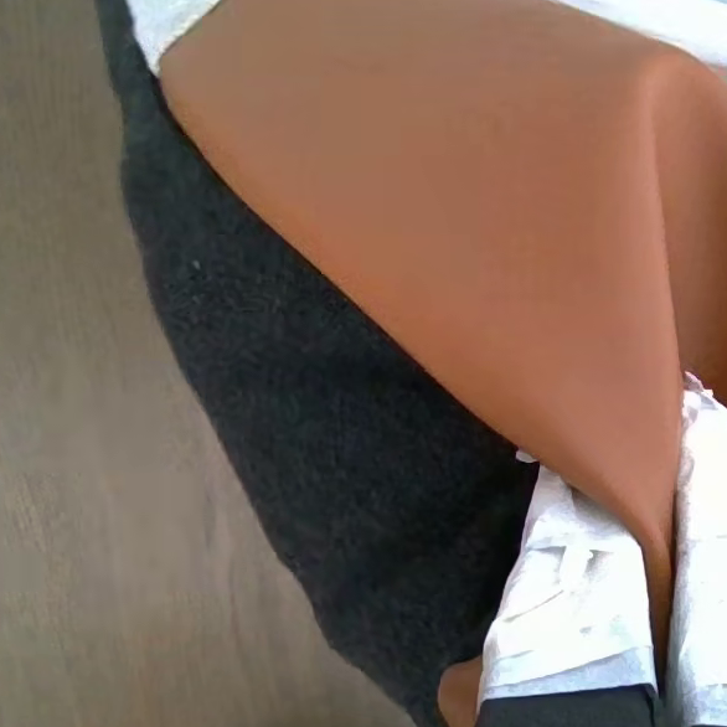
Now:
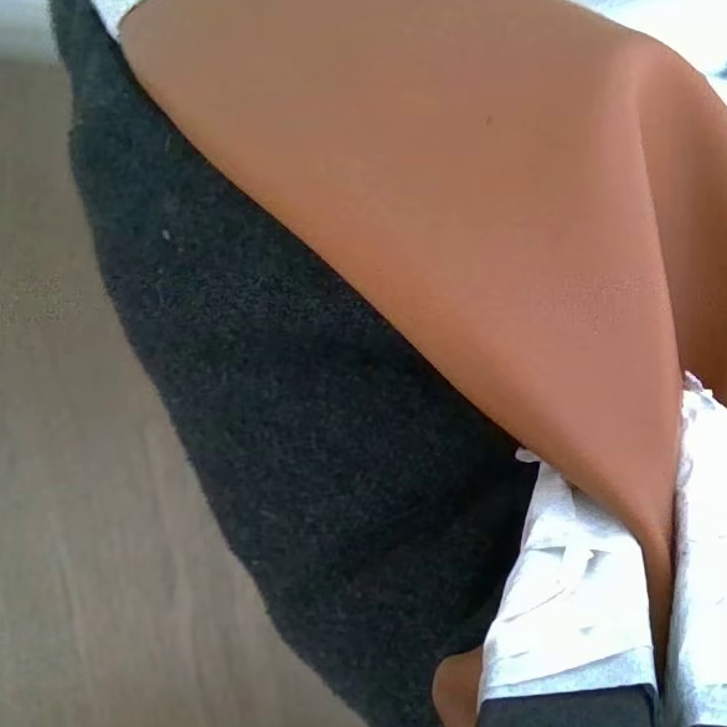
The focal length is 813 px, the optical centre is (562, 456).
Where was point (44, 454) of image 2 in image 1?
[86, 383]
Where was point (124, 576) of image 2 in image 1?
[163, 513]
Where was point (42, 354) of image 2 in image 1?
[88, 277]
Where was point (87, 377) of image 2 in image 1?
[132, 305]
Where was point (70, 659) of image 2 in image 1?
[105, 594]
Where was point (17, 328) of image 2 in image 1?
[63, 248]
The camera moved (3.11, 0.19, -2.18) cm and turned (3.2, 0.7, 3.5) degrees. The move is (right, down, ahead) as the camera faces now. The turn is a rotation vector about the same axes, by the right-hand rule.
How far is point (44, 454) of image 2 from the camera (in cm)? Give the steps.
Match in image 1: (86, 383)
Lens distortion: too large to triangulate
Depth by eye ~ 51.7 cm
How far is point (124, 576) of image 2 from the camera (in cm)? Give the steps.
Match in image 1: (163, 513)
Lens distortion: small
With the camera's turn undone = (163, 513) rotated by (-3.2, -0.7, -3.5) degrees = (154, 584)
Shift in x = 154 - 124 = 30 px
Pixels from centre = 154 - 562 = -408 px
Depth = (focal length * move right - pixels from centre * move ahead) / shift = (813 * 3.11 - (-408) * (-2.18)) / 30 = (2528.43 - 889.44) / 30 = 1638.99 / 30 = 54.6 cm
